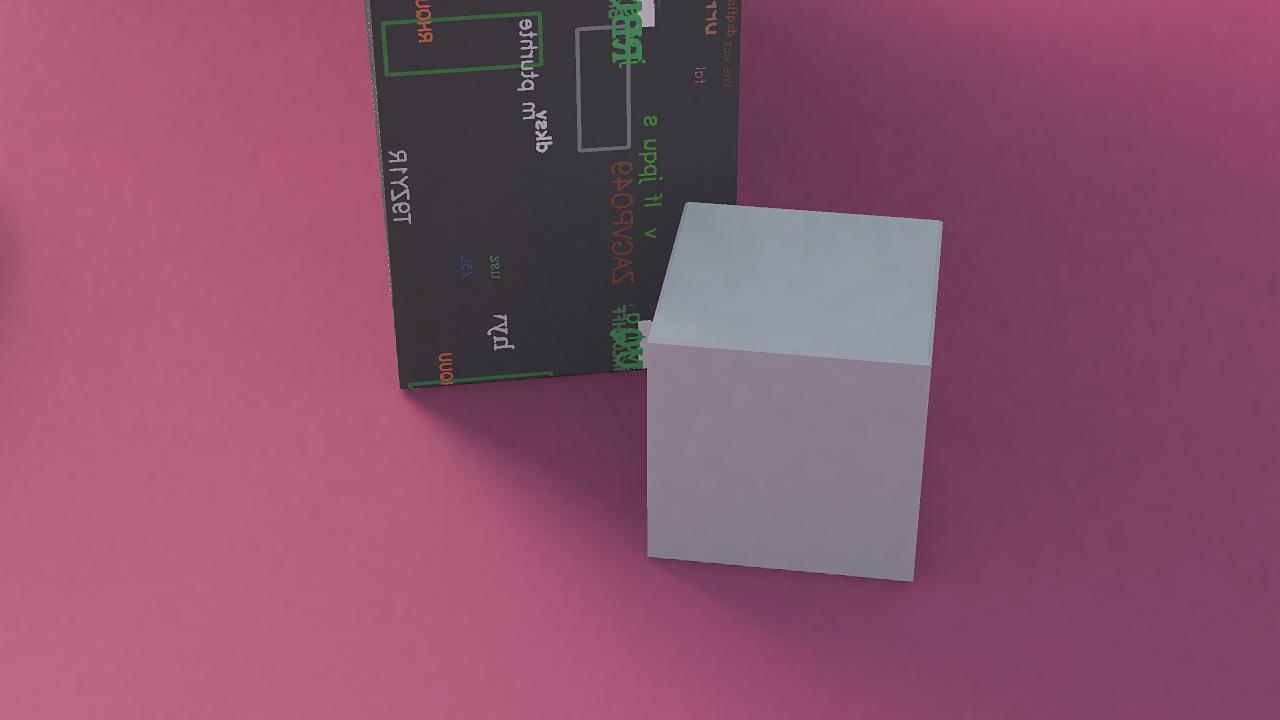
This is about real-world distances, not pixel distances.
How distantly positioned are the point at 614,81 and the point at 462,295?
0.041 meters

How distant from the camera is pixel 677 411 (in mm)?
289

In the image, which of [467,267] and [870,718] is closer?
[870,718]

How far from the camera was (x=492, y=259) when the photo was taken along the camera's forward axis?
32.6 cm

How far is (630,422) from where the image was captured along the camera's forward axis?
330 millimetres

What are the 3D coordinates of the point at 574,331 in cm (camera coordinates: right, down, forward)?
(-1.0, -0.4, 33.5)

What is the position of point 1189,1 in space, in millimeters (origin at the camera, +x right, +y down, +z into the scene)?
(113, -73, 453)

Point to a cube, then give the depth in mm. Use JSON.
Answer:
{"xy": [791, 390], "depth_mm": 284}

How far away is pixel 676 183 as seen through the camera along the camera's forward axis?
0.323 m

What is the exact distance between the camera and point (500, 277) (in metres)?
0.328

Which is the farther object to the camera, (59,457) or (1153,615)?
(59,457)

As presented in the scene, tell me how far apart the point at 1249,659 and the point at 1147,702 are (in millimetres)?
17

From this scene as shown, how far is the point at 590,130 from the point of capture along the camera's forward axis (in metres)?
0.317

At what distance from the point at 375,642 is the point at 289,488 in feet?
0.121

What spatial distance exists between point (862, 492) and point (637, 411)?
52 millimetres

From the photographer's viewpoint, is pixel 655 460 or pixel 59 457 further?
pixel 59 457

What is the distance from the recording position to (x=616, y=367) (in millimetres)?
340

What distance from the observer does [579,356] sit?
33.8 centimetres
